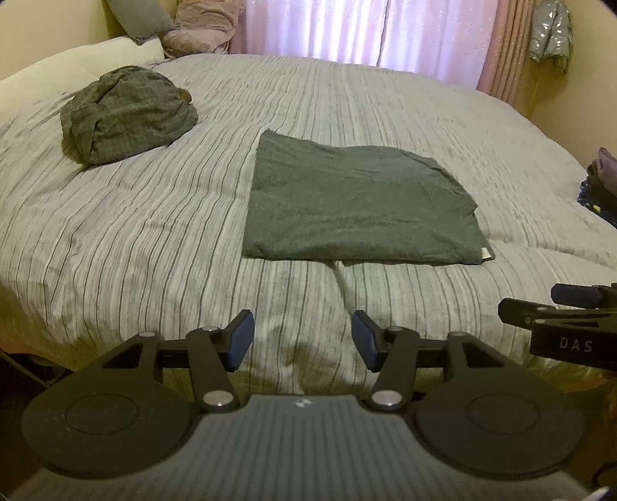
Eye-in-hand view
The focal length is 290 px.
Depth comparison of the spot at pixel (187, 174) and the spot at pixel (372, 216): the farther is the spot at pixel (187, 174).
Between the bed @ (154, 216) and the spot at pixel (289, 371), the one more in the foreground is the spot at pixel (289, 371).
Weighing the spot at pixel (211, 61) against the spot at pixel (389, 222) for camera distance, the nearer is the spot at pixel (389, 222).
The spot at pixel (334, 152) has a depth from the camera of 42.0 cm.
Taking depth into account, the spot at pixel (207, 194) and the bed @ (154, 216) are 7.9 cm apart.
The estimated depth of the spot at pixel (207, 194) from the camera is 36.5 cm.
